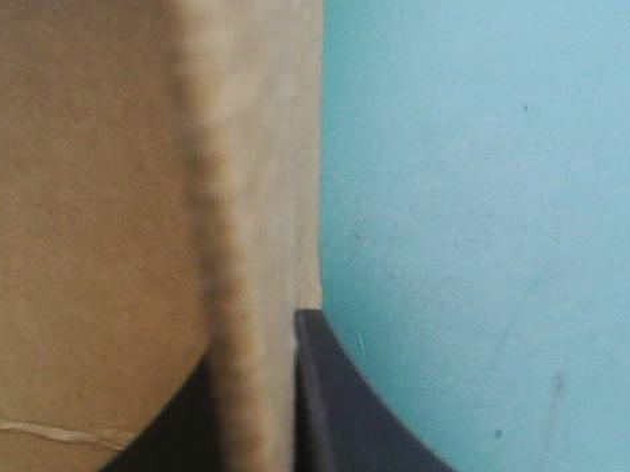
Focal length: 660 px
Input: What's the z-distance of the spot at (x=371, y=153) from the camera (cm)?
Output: 38.1 cm.
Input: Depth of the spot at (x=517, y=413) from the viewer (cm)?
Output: 33.8 cm.
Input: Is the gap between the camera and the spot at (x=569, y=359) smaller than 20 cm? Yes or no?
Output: No.
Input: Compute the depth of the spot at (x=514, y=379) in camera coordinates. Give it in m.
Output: 0.342 m.
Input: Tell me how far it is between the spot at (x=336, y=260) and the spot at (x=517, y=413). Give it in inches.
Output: 4.5 in.
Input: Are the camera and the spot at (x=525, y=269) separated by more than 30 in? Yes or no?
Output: No.
